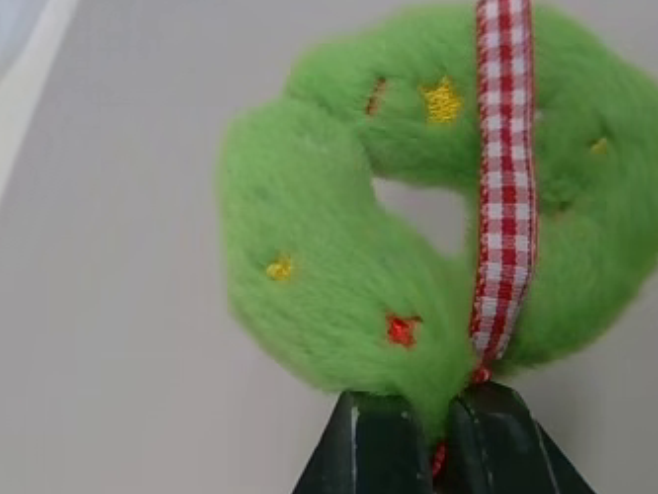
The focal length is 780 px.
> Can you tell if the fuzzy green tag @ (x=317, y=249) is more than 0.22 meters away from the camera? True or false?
False
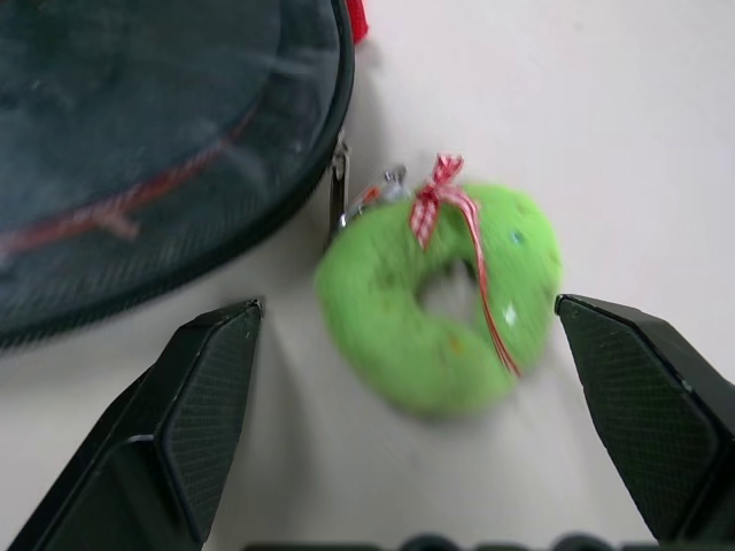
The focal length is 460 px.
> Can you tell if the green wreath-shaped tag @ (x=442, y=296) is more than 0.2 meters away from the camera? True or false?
False
